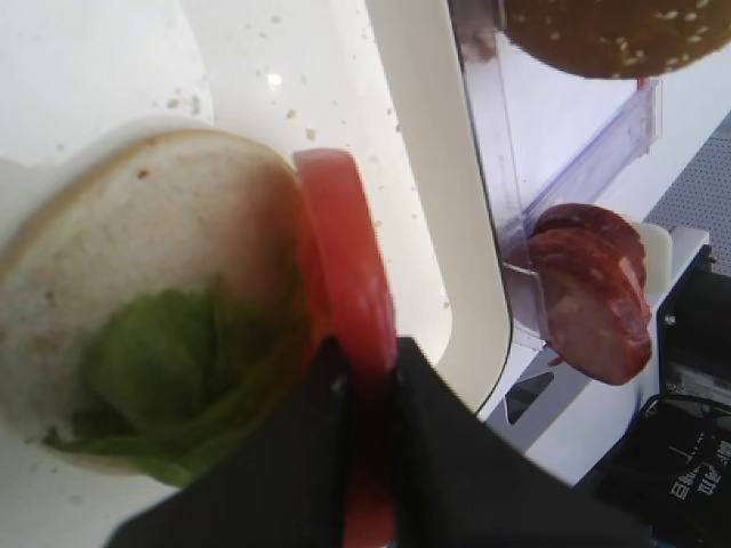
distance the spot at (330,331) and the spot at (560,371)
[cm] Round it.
33 centimeters
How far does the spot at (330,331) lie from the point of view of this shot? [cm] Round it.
11 centimeters
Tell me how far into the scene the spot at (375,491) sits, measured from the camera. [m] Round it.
0.11 meters
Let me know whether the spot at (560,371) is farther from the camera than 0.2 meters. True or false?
true
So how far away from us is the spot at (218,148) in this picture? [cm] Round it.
14 centimeters
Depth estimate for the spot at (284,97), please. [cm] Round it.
16 centimeters
